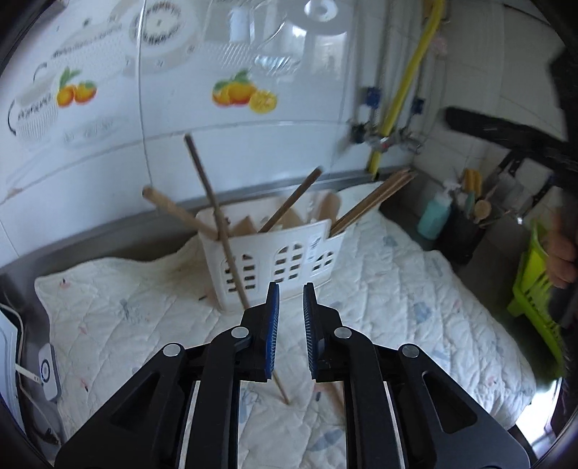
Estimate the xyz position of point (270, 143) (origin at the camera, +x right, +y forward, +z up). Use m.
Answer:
(-0.033, 0.339, 0.145)

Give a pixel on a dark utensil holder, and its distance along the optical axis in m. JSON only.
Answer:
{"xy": [466, 231], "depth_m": 0.411}

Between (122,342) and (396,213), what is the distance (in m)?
0.690

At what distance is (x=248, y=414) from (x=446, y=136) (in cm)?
71.8

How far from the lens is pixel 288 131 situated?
13.36 inches

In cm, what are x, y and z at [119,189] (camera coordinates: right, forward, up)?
(-24.8, 24.7, 6.3)

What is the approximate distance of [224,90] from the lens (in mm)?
249

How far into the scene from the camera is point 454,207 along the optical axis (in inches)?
17.46

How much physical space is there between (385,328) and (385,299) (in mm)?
57

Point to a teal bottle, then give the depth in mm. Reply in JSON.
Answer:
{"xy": [434, 217], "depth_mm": 473}

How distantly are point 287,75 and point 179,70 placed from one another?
6.29 inches

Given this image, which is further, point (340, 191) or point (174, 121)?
point (340, 191)

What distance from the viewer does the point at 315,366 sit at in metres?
0.066

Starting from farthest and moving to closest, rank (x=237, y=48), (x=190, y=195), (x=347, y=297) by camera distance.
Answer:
(x=347, y=297) > (x=190, y=195) > (x=237, y=48)

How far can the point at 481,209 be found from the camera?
0.420 metres

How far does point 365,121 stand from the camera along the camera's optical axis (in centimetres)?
40.0

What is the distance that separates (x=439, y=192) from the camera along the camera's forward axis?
1.517 ft

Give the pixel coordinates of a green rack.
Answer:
(535, 285)

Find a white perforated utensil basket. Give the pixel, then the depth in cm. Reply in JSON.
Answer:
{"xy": [275, 260], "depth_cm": 26.6}

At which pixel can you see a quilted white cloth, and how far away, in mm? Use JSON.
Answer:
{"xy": [415, 310], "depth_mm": 325}

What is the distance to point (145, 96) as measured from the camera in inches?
7.71

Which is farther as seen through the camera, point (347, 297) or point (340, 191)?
point (340, 191)
